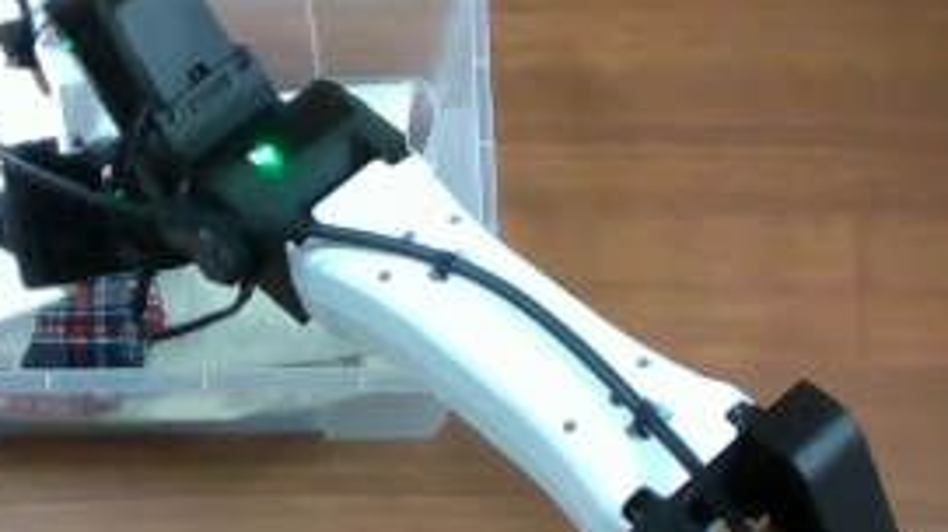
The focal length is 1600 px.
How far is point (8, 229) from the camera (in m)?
0.815
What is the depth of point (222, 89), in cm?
64.3
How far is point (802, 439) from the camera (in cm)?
49.4
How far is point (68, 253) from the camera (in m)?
0.737
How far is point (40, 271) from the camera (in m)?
0.727
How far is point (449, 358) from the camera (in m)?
0.552
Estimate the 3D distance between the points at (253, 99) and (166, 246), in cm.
9.4
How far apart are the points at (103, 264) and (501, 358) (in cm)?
27.4
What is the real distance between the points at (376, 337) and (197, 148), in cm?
11.7
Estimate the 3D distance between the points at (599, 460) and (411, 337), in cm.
9.4
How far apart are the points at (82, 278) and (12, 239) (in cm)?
8.7
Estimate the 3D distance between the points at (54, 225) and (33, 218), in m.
0.011
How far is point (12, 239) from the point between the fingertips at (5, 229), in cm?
2.1
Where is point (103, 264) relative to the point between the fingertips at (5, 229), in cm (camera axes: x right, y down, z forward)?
6.1, 2.8, -7.9
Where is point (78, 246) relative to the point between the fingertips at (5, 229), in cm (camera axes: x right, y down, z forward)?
5.1, 2.1, -8.8
